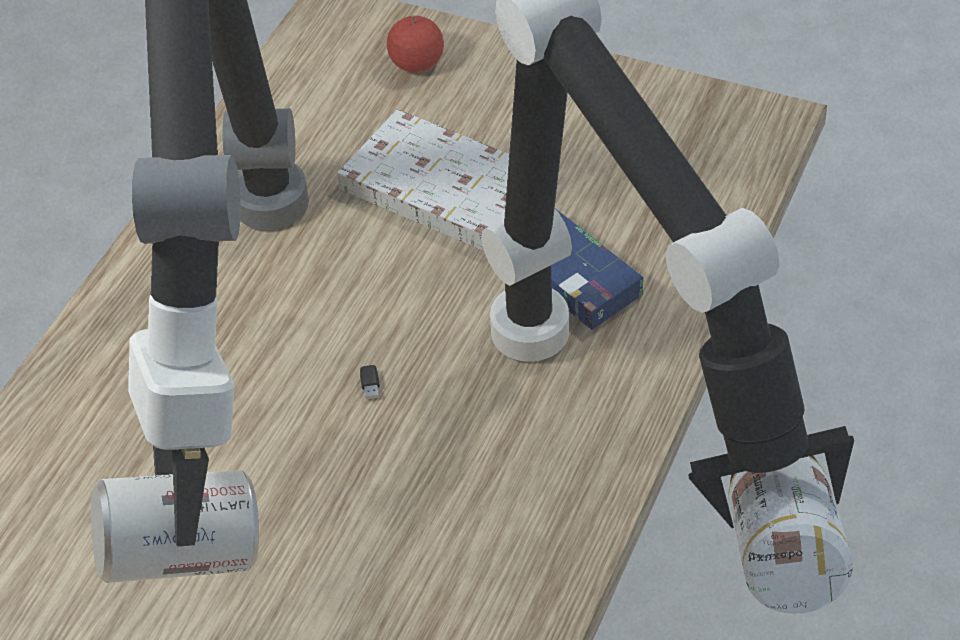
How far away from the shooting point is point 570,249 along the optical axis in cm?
165.8

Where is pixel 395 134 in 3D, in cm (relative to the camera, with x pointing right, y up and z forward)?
(-8.6, 19.0, 191.2)

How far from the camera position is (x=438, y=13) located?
6.804 ft

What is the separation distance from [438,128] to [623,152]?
57.2 centimetres

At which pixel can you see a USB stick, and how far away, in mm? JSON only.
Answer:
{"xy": [370, 381], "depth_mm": 1715}

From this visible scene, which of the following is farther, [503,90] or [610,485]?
[503,90]

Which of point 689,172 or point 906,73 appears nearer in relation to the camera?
point 689,172

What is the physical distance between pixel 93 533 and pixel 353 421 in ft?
1.260

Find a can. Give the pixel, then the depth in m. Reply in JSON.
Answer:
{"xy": [149, 528], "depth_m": 1.312}

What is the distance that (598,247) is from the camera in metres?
1.790

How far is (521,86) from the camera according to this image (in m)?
1.470

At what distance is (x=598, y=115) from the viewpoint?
4.517ft

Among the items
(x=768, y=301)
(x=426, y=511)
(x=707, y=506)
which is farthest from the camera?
(x=768, y=301)

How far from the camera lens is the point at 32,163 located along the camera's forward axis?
329.1cm

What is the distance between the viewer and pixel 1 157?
3305 millimetres

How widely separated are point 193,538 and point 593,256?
0.602m

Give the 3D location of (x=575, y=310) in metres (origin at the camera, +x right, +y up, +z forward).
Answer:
(0.090, 0.009, 1.761)

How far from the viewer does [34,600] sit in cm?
158.6

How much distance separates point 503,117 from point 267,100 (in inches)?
12.19
